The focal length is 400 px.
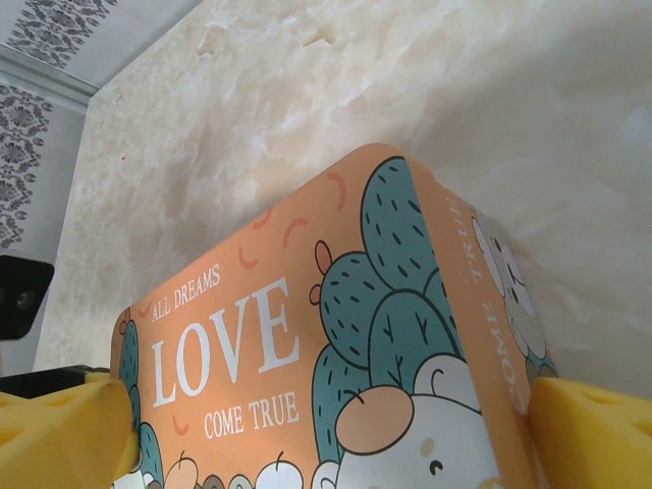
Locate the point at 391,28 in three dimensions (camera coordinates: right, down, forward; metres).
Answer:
(0.034, -0.115, 0.207)

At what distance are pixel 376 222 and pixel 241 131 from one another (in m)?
0.217

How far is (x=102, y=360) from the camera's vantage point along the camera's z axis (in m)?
0.385

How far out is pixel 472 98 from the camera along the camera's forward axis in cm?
16.8

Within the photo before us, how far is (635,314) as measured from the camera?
0.387 ft

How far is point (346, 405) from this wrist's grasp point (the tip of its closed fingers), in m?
0.004

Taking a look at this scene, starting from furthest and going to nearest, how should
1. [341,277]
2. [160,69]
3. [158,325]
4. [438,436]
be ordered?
[160,69] > [158,325] > [341,277] > [438,436]

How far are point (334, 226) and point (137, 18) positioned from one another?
0.519 metres

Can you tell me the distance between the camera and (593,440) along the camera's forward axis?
0.072m

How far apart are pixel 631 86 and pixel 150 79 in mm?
448

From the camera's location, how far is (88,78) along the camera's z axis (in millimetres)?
626

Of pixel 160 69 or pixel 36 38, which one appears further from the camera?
pixel 36 38

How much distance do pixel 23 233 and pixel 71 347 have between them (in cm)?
26.7

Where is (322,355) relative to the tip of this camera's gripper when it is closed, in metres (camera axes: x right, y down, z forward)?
(-0.002, -0.008, 0.008)

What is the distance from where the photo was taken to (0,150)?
0.590 m

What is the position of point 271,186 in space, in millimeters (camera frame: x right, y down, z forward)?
(-34, -39, 251)

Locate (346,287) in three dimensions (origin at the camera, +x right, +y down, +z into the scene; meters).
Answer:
(0.005, 0.010, 0.100)

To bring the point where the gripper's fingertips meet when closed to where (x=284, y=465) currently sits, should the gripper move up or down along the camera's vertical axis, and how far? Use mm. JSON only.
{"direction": "down", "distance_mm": 21}

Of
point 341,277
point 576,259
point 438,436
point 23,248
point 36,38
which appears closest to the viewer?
point 438,436

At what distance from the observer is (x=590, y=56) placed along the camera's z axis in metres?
0.139

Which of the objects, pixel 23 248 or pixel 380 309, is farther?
pixel 23 248

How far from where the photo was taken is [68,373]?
0.216 metres

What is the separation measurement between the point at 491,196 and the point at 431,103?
0.056 meters

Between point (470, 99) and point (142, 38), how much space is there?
504 mm

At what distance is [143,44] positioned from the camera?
1.708ft

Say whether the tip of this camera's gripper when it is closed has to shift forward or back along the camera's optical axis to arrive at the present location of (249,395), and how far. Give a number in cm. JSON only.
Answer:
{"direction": "forward", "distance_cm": 2.4}

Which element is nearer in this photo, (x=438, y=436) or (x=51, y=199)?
(x=438, y=436)
